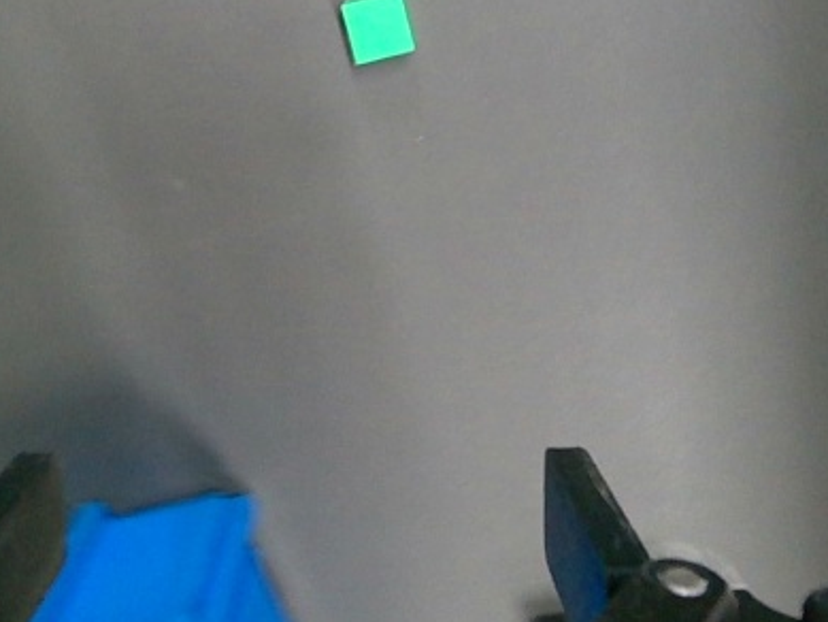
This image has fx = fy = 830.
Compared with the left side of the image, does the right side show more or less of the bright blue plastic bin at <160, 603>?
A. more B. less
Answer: B. less
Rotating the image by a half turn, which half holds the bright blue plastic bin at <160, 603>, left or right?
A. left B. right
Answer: B. right
